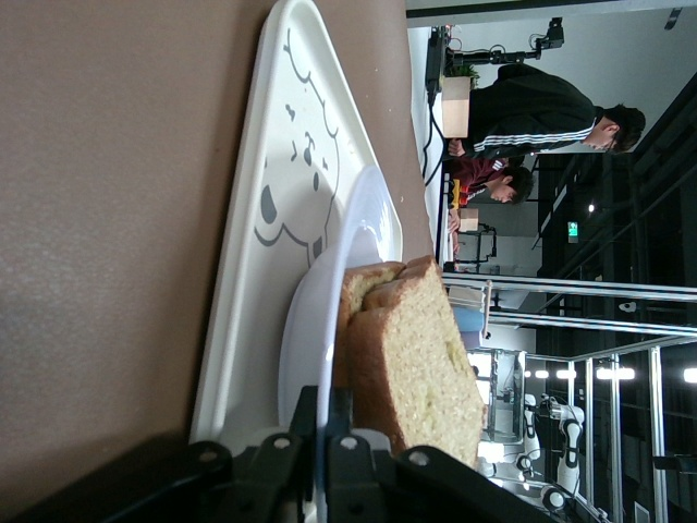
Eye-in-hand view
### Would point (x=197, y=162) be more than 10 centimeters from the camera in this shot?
Yes.

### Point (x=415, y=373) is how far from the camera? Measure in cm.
Roughly 18.1 centimeters.

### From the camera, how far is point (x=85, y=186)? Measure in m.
Looks like 0.098 meters.

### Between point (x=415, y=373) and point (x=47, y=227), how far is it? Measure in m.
About 0.140 meters apart.

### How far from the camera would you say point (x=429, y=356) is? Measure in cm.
Point (x=429, y=356) sits about 19.6 centimeters away.

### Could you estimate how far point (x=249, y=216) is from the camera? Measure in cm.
That's 15.4 centimeters.

